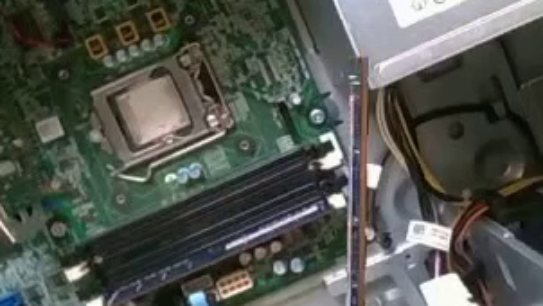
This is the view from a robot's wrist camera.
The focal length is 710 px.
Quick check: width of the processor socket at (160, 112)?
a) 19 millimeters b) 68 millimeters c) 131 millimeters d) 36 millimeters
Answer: b) 68 millimeters
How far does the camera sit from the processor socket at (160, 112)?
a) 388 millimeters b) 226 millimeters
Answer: a) 388 millimeters
